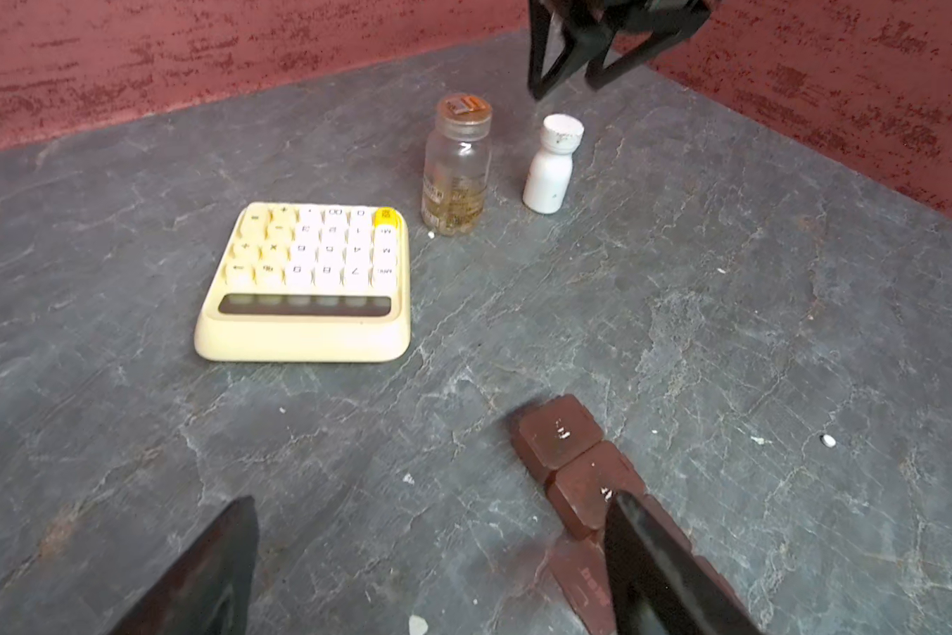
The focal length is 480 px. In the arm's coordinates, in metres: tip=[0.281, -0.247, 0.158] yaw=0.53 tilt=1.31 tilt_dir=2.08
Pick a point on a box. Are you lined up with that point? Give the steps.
Box: pixel (578, 465)
Where the gripper would land, going straight down: below the picture
Offset right in the picture ≈ 0.087 m
Offset up in the picture ≈ 0.073 m
Picture right, in the arm's axes = (cos(yaw), sin(yaw)) = (cos(0.53), sin(0.53)) = (0.863, 0.506)
Picture up, in the arm's axes = (-sin(yaw), cos(yaw)) = (-0.506, 0.863)
Move = offset right * picture right + offset up * picture up = 0.087 * (0.863, 0.506) + 0.073 * (-0.506, 0.863) = (0.038, 0.107) m
Target = tip + move = (0.281, -0.247) + (0.038, 0.107) = (0.319, -0.140) m
Distance to move = sqrt(0.038^2 + 0.107^2) = 0.114 m
Lined up (within 0.02 m)? 0.114 >= 0.02, so no
